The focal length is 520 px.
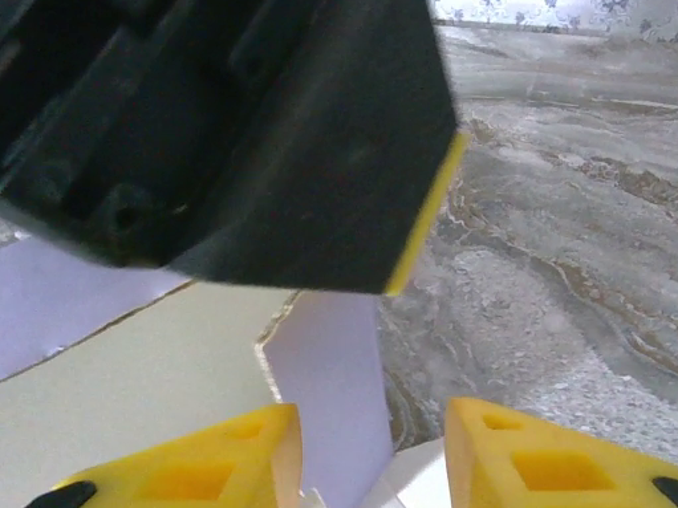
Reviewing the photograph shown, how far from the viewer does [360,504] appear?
200 millimetres

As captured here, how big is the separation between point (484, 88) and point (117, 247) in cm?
40.2

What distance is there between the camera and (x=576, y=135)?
35.1cm

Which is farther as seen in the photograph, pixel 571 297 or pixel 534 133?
pixel 534 133

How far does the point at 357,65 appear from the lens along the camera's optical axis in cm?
7.0

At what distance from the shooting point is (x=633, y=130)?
0.347 m

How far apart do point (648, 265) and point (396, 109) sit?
0.807ft

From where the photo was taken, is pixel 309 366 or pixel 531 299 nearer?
pixel 309 366

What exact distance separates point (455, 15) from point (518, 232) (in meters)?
0.332

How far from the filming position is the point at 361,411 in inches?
6.33

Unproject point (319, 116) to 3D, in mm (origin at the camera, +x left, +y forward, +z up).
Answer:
(3, 67, 18)

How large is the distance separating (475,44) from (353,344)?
0.413 meters

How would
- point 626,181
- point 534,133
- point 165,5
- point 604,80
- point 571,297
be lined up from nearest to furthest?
point 165,5 → point 571,297 → point 626,181 → point 534,133 → point 604,80

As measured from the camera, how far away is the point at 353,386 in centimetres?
14.7

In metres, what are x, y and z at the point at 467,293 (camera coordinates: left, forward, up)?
(-0.068, 0.271, -0.021)

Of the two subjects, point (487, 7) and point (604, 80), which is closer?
point (604, 80)

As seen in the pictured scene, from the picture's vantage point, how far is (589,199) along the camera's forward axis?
306 millimetres

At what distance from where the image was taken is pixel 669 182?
307 millimetres

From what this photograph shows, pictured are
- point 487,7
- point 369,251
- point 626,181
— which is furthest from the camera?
point 487,7

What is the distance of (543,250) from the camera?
0.932ft

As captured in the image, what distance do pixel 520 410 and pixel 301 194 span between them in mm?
193

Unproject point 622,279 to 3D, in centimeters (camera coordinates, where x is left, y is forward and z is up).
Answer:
(-14.8, 26.3, -1.3)

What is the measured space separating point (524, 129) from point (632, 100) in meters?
0.091
